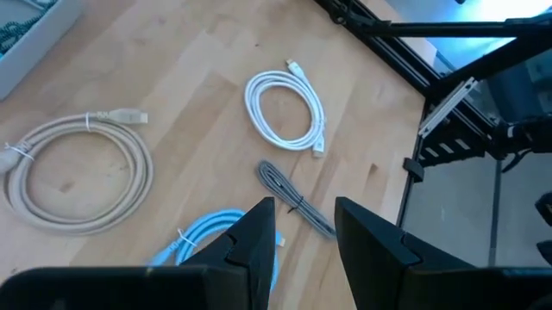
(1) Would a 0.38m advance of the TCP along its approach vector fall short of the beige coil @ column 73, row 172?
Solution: Nope.
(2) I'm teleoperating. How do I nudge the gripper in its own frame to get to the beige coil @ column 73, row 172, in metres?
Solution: Left 0.247m, down 0.070m, forward 0.197m.
